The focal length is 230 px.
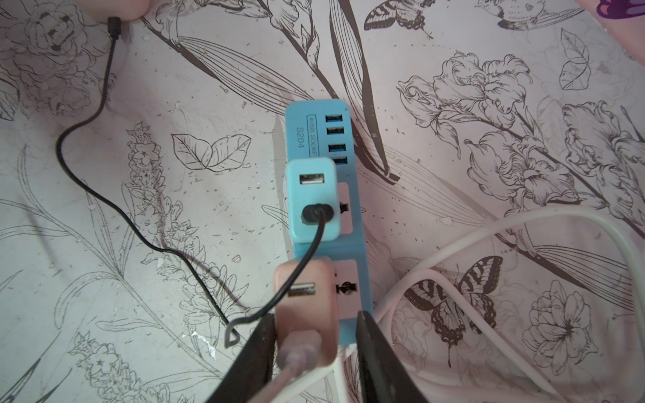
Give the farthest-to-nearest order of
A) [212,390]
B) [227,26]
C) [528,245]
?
[227,26] > [528,245] > [212,390]

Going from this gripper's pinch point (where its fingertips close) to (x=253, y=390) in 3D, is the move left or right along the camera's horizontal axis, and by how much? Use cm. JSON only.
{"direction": "left", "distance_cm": 1.8}

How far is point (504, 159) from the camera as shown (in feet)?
0.66

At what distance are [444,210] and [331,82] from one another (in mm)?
144

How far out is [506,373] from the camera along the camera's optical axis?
0.560 ft

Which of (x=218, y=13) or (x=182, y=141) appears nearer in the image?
(x=182, y=141)

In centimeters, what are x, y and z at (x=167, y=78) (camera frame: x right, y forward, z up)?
(-13.2, 20.1, 9.8)

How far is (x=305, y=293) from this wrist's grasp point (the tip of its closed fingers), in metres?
0.01

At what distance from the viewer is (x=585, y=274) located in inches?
7.36

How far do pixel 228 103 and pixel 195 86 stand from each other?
3.4cm

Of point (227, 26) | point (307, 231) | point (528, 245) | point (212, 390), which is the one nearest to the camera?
point (307, 231)

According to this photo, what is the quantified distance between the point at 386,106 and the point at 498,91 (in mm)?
110

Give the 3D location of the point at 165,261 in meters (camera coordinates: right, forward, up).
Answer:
(-0.116, 0.174, -0.046)

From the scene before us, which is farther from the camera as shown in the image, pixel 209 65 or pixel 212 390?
pixel 209 65

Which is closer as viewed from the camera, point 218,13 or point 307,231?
point 307,231

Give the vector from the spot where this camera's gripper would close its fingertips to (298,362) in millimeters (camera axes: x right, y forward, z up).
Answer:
(-7, -19, -1)

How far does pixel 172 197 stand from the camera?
0.599ft

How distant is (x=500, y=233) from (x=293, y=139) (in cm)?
18.6

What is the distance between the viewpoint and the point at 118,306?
0.547 ft

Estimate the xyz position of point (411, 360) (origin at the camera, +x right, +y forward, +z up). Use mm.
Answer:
(71, 169, -114)

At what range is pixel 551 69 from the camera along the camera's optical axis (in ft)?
0.73

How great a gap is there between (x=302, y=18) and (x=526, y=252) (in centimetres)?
27.9

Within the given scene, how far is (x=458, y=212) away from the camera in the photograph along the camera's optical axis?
0.19 metres

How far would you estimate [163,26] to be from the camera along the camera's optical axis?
21.0 centimetres

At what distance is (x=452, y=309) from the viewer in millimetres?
177

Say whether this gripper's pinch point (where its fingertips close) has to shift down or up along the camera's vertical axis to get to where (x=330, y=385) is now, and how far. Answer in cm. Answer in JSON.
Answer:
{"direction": "down", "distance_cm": 7.6}

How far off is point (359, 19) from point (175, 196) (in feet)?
0.74
